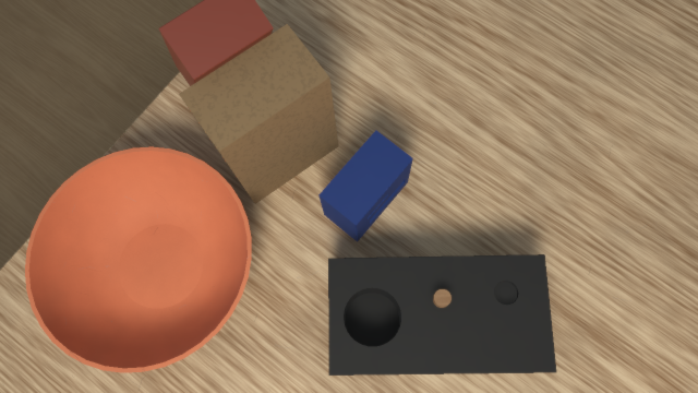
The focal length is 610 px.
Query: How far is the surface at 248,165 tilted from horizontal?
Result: 90°
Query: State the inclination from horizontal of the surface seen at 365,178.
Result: 0°
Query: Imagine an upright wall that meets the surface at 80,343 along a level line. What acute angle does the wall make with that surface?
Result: 25°
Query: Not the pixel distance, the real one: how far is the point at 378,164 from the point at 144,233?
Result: 19.6 centimeters
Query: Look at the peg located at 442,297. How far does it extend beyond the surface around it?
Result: 0.8 centimeters
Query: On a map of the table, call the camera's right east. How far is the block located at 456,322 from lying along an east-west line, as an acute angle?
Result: 1°
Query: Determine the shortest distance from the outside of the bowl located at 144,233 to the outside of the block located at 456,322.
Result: 5.4 centimeters
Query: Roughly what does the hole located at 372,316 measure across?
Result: 4.0 centimeters
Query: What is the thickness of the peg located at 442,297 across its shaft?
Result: 1.2 centimeters
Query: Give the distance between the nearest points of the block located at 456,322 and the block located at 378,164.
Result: 2.0 centimeters
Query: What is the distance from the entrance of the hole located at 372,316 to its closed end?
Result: 3.0 centimeters
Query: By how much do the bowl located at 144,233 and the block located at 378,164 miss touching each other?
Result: 5.3 centimeters
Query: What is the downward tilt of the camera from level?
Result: 74°
